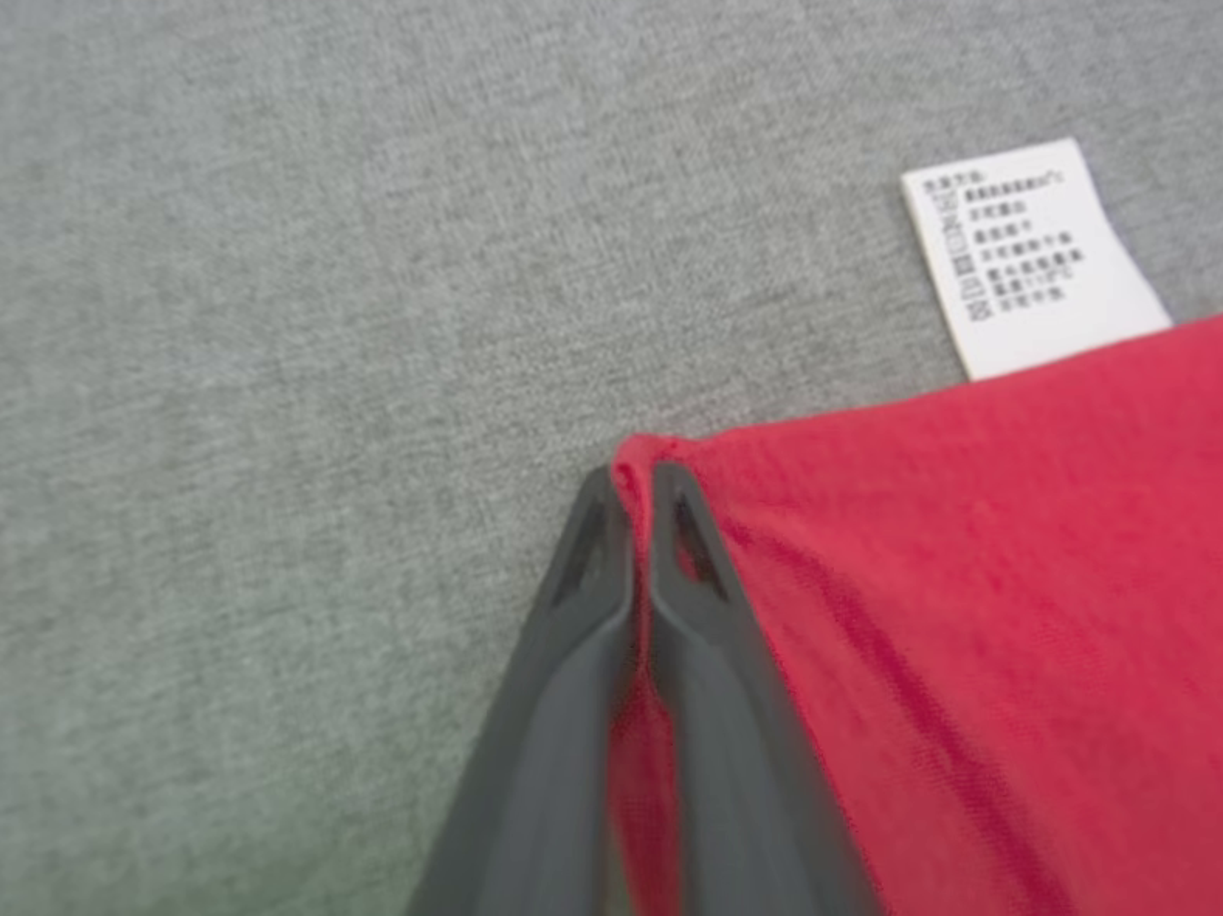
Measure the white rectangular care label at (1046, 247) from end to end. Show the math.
Real size ~ 2.5 cm
Edge pixels: (932, 280), (1112, 228)
Size in the image = sqrt((1112 - 932)**2 + (280 - 228)**2) = 187 px
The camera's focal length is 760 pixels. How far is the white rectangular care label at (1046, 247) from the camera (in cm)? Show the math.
Depth = focal length * real size / size in the image = 760 * 2.5 / 187 = 10.2 cm
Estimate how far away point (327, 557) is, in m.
0.093
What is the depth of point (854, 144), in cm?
10.4
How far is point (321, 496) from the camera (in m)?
0.094
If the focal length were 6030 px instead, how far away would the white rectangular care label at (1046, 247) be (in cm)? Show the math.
Depth = focal length * real size / size in the image = 6030 * 2.5 / 187 = 80.6 cm
